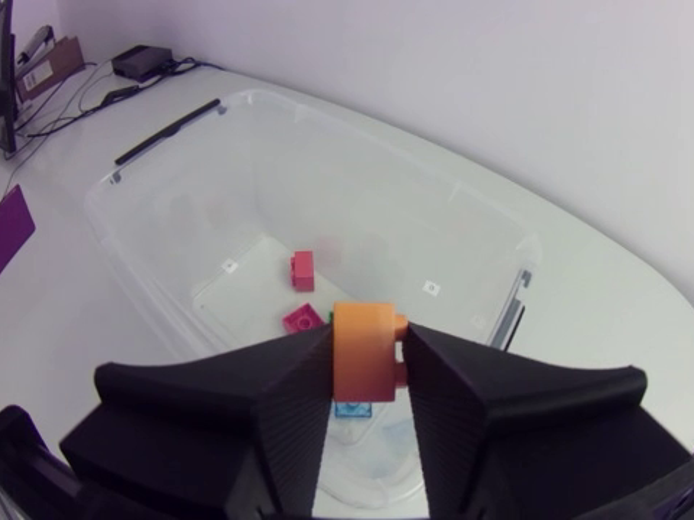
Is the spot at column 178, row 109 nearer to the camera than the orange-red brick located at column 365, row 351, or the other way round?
orange-red brick located at column 365, row 351

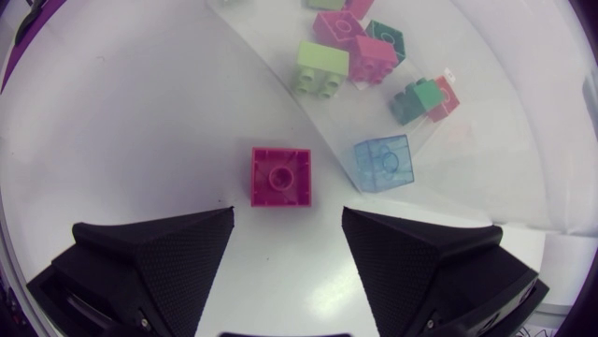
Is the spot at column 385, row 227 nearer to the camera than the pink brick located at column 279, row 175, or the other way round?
spot at column 385, row 227

